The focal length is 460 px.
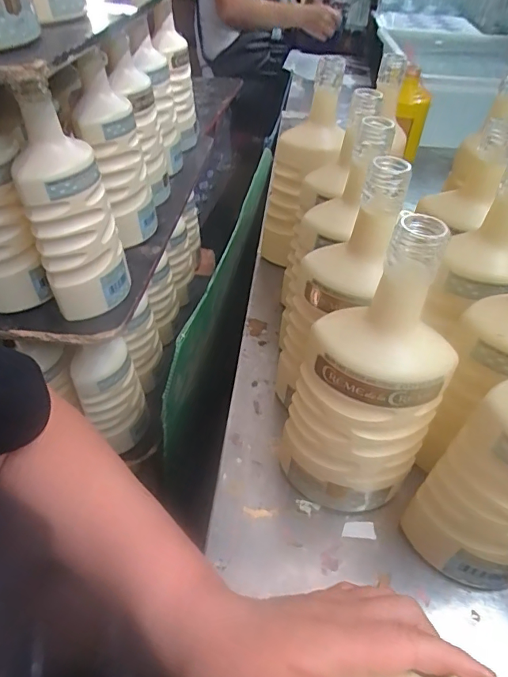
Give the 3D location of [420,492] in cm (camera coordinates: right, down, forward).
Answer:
(12.9, 12.0, 35.3)

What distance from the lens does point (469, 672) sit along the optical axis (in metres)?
0.222

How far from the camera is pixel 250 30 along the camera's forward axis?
1132 mm

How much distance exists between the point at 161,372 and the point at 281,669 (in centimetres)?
66.0

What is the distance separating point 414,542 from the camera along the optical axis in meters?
0.370

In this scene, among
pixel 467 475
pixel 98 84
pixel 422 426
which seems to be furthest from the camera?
pixel 98 84

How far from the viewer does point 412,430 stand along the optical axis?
32.8 cm

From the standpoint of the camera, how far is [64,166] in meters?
0.432

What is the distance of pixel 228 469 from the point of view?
0.423m

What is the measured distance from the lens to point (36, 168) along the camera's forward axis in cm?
42.0

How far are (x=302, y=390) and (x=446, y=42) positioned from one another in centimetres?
91.2

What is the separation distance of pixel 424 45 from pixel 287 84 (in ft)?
1.030

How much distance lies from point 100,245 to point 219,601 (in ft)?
1.208

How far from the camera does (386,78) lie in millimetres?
519

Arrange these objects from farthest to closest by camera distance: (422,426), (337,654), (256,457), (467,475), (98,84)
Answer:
(98,84)
(256,457)
(422,426)
(467,475)
(337,654)

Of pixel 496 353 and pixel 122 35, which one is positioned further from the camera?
pixel 122 35

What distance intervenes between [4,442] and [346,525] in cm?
27.3

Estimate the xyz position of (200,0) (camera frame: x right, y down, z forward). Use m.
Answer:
(-0.140, -0.891, 1.239)

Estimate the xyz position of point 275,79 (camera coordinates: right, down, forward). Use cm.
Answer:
(5.5, -65.4, 117.9)

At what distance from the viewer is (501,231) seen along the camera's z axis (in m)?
0.381

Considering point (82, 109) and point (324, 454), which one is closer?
point (324, 454)

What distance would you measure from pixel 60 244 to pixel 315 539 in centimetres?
36.7
